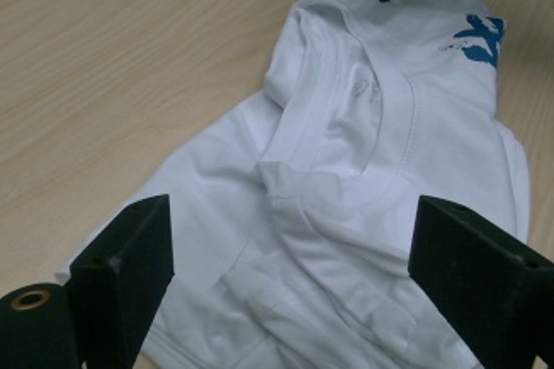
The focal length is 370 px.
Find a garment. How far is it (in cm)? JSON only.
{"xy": [298, 317], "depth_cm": 14.5}
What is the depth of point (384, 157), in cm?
17.7
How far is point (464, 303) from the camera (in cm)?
7.9
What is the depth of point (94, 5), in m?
0.251
